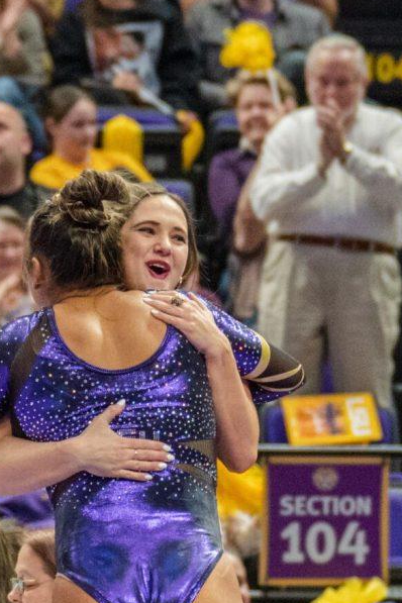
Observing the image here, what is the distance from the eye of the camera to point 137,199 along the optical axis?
757cm

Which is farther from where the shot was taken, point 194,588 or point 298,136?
point 298,136

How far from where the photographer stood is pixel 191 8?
18.7 meters

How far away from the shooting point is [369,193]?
1548cm

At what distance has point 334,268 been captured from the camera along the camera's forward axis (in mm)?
15552

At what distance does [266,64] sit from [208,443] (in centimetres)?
1045

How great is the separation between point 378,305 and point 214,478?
320 inches

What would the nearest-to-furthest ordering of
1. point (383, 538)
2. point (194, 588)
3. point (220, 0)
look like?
point (194, 588)
point (383, 538)
point (220, 0)

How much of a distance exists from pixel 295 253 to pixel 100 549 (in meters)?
8.48

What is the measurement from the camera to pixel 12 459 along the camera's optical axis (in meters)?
7.33

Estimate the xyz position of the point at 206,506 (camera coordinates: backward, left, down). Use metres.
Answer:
(-7.27, -0.01, 0.38)

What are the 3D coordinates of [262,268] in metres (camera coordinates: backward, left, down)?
(-16.04, -0.25, -0.14)

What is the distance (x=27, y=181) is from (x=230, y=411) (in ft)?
29.0

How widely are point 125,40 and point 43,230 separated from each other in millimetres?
10514

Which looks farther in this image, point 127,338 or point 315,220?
point 315,220

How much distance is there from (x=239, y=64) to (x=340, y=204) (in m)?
2.48

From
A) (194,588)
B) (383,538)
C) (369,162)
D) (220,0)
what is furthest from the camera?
(220,0)

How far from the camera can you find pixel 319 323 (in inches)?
612

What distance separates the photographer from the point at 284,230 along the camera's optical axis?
50.9ft

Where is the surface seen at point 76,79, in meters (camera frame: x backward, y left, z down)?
(-17.96, 0.57, -1.02)

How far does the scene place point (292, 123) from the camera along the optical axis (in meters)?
15.6

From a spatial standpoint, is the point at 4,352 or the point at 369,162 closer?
the point at 4,352

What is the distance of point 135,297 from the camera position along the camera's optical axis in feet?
24.4
